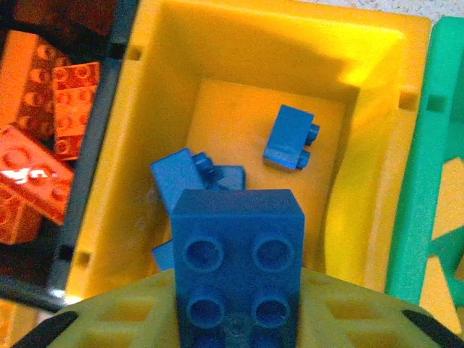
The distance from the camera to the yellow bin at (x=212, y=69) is 17 centimeters.
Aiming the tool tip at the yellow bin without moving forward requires 1 centimeter to the left and 5 centimeters up.
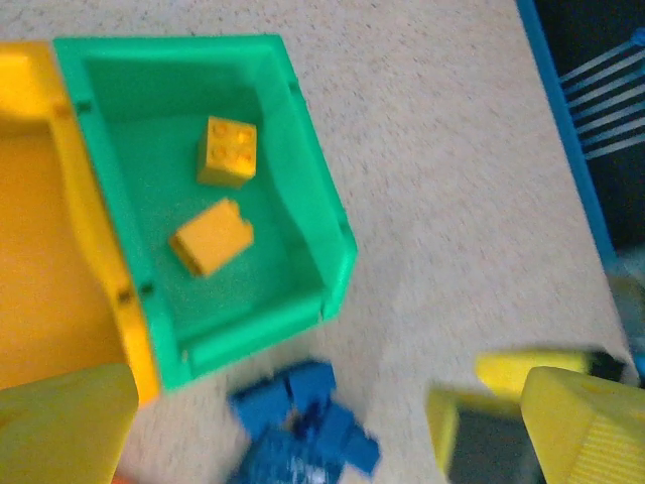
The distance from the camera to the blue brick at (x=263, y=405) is 24 centimeters.
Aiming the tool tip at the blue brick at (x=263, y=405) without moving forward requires 4 centimeters to the left and 13 centimeters down.
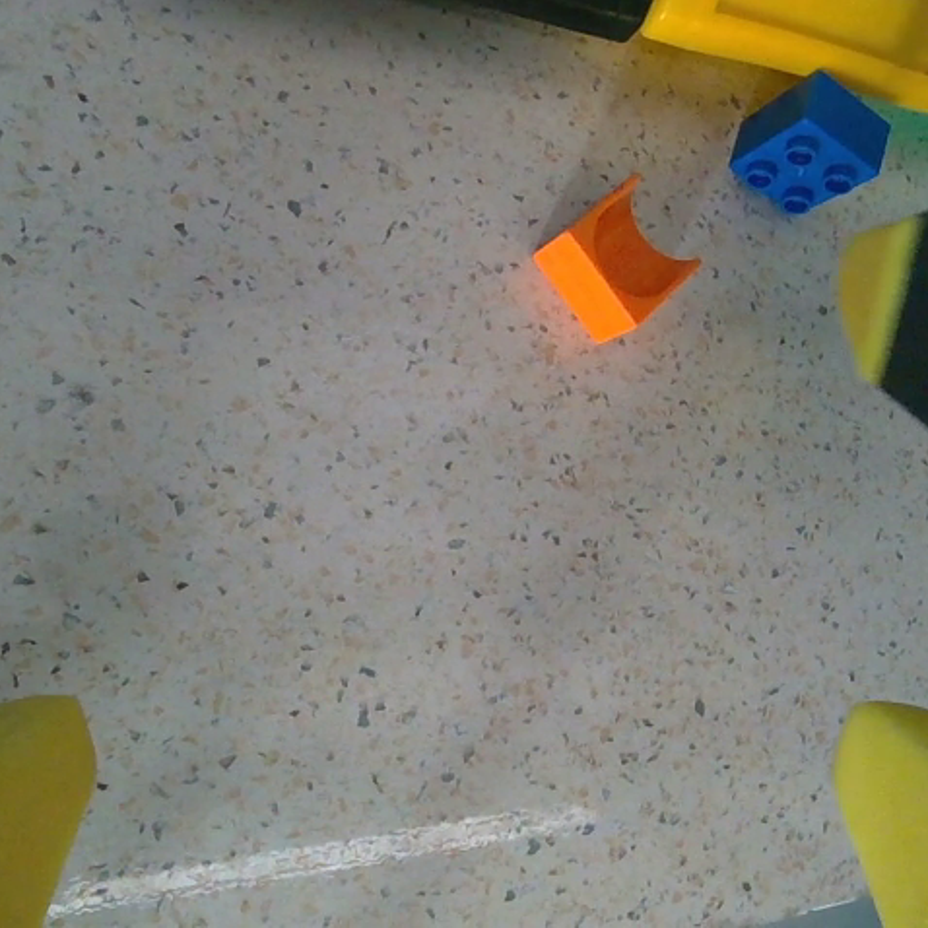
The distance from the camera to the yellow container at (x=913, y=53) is 22 centimeters.
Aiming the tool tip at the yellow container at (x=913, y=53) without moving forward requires 13 centimeters to the right and 8 centimeters up.
